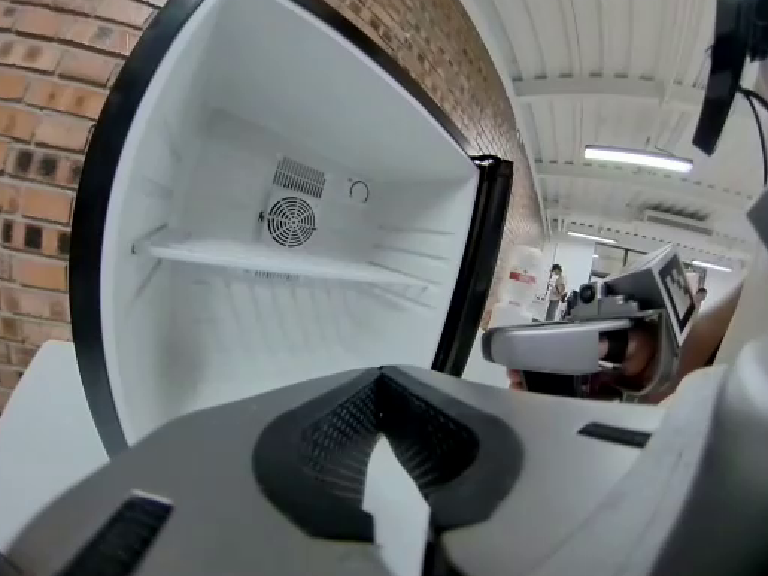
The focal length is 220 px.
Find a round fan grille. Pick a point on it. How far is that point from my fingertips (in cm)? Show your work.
Where the fingertips would meet: at (389, 363), depth ≈ 11.0 cm
Round fan grille: at (293, 223), depth ≈ 37.1 cm
Forward = object depth - fingertip depth = 37.1 - 11.0 = 26.1 cm
Right of the fingertips ≈ -14.6 cm
Down from the fingertips ≈ -11.6 cm
Total distance = √(forward² + right² + down²) = √(26.1² + (-14.6)² + (-11.6)²) = 32.1 cm
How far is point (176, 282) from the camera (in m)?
0.26
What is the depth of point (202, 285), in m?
0.28
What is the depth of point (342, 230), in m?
0.44
